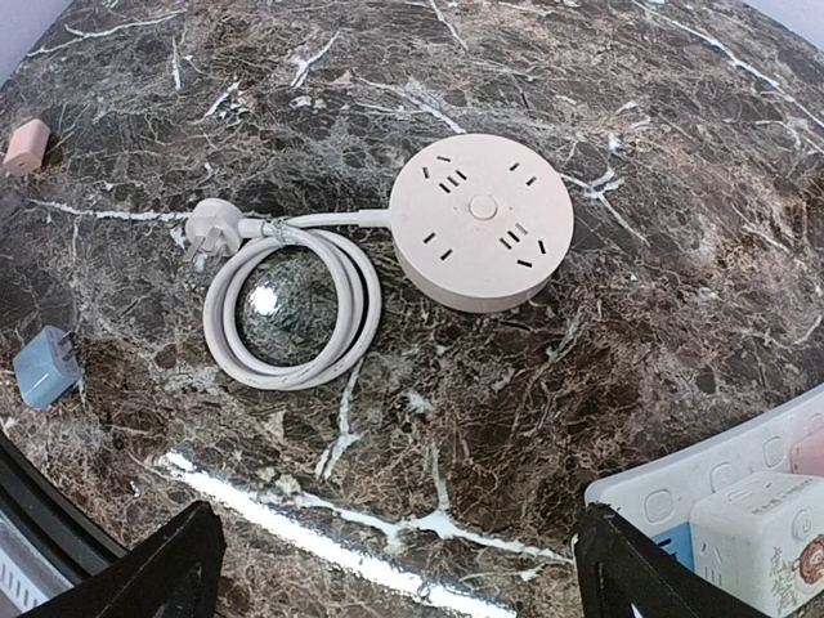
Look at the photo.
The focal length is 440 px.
> Always grabbing the leftmost remaining item in view, which of the blue plug @ (46, 370) or the white plug @ (213, 232) gets picked second?
the white plug
> To move the view from the white plug @ (213, 232) over to the blue plug @ (46, 370), should the frame pan left or right?
left
